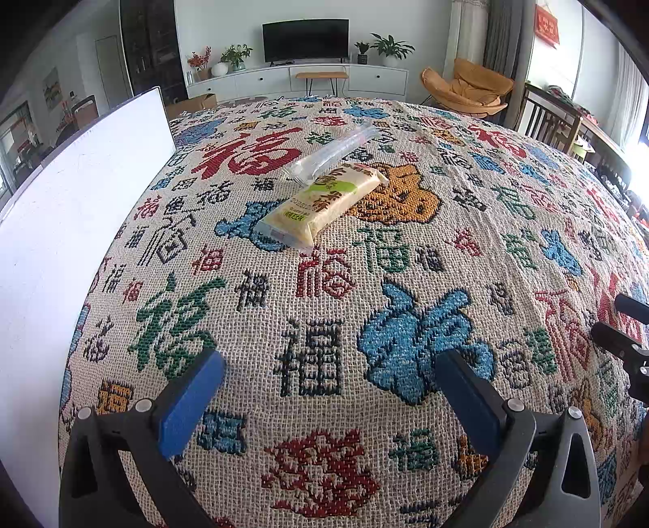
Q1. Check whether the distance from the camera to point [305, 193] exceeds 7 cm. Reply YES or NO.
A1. YES

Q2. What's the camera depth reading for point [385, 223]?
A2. 16.6 cm

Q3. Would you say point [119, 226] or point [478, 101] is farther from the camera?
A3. point [478, 101]

